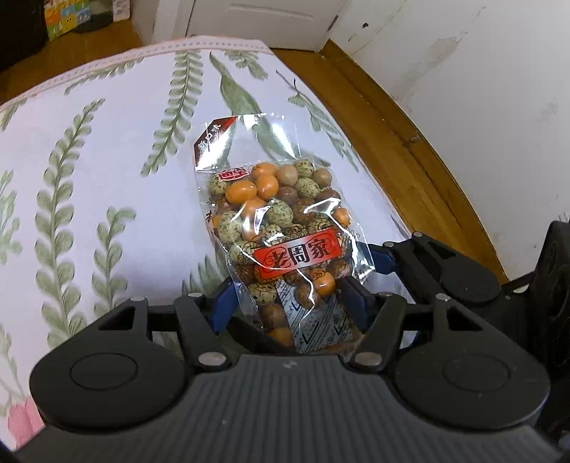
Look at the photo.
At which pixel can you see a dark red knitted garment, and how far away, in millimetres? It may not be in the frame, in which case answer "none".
none

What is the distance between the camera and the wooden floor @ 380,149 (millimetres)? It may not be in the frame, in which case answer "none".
~1150 mm

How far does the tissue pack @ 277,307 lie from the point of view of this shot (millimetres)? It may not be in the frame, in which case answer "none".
none

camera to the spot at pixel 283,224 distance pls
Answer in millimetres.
~151 mm

